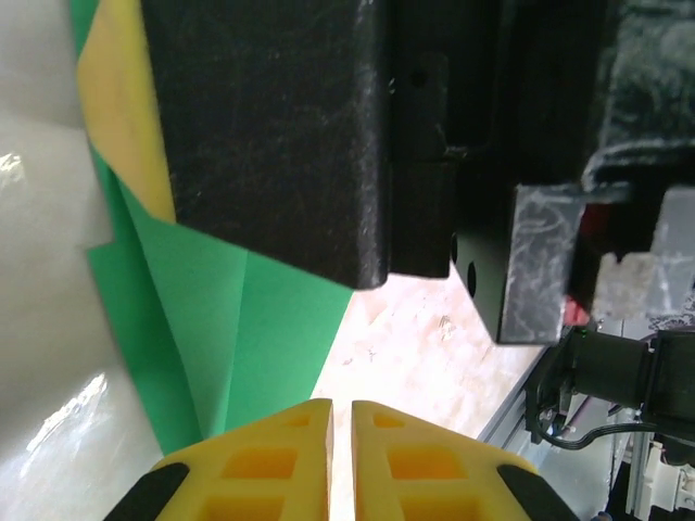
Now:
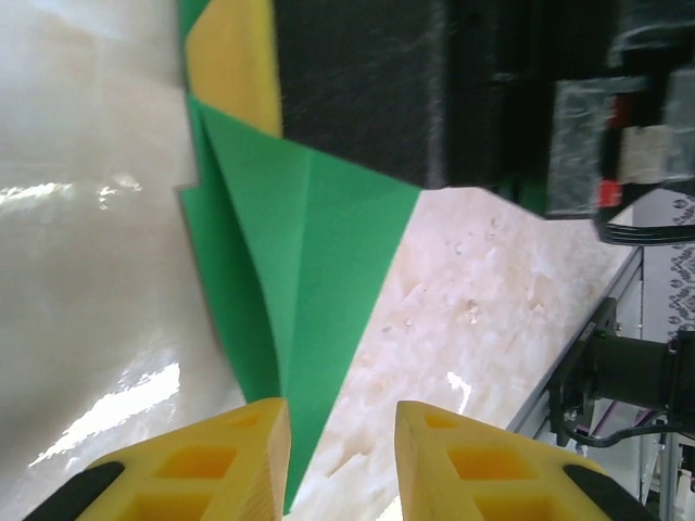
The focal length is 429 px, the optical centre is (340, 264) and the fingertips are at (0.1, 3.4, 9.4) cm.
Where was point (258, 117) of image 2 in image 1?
[149, 196]
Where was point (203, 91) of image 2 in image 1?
[98, 140]
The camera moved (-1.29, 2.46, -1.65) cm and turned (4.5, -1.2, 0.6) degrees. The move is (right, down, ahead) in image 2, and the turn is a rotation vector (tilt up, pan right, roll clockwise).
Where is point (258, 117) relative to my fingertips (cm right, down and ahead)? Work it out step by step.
Same point in image 1: (149, 196)
Lens distortion: small
Corrected for the turn = (149, 196) rotated by (-4.5, 1.2, -0.6) degrees = (161, 233)
Parallax in y = 233 - 117 = 116 px
Pixels from centre = 233 - 264 = -31 px
Depth = (focal length · move down - pixels from centre · move ahead) / parallax = (429 · 2.46 - (-31) · (-1.65)) / 116 = (1055.34 - 51.15) / 116 = 1004.19 / 116 = 8.7 cm
Right of the camera = (x - centre x) · depth / focal length = (258 - 340) · 8.7 / 429 = -1.7 cm
Down from the camera = (y - centre y) · depth / focal length = (117 - 264) · 8.7 / 429 = -3.0 cm
From the fingertips = (right, down, depth) - fingertips = (-1.7, -3.0, 8.7) - (0.1, 3.4, 9.4) = (-1.8, -6.4, -0.7) cm
Between the fingers? no
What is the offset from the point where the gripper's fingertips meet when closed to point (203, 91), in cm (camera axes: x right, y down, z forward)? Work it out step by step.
Same point in image 1: (98, 140)
Lens distortion: small
Corrected for the turn = (98, 140) rotated by (-4.5, 1.2, -0.6) degrees = (113, 179)
Parallax in x = 113 - 203 = -90 px
Pixels from centre = 113 - 340 = -227 px
Depth = (focal length · move right - pixels from centre · move ahead) / parallax = (429 · (-1.29) - (-227) · (-1.65)) / (-90) = (-553.41 - 374.55) / (-90) = -927.96 / (-90) = 10.3 cm
Right of the camera = (x - centre x) · depth / focal length = (203 - 340) · 10.3 / 429 = -3.3 cm
Down from the camera = (y - centre y) · depth / focal length = (91 - 264) · 10.3 / 429 = -4.2 cm
From the fingertips = (right, down, depth) - fingertips = (-3.3, -4.2, 10.3) - (0.1, 3.4, 9.4) = (-3.4, -7.6, 0.9) cm
Between the fingers? no
